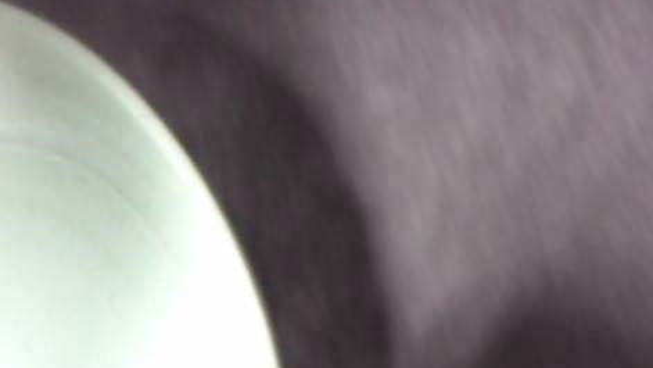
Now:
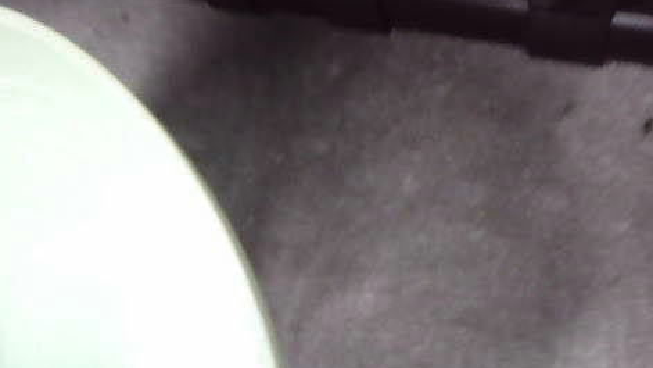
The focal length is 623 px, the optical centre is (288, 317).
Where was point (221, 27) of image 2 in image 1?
out of view
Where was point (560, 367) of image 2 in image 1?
out of view
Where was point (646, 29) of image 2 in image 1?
out of view
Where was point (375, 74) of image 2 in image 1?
out of view
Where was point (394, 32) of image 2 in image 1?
out of view
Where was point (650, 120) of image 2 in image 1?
out of view
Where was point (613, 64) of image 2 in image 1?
out of view
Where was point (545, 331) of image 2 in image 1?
out of view
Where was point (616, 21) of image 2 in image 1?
out of view
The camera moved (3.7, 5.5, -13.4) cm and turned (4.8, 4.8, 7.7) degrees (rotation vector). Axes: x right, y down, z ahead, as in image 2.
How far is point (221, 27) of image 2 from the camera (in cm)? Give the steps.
In image 1: out of view, so can't triangulate
Depth ≈ 26.1 cm
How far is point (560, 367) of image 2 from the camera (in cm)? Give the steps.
In image 1: out of view, so can't triangulate
Depth ≈ 20.9 cm
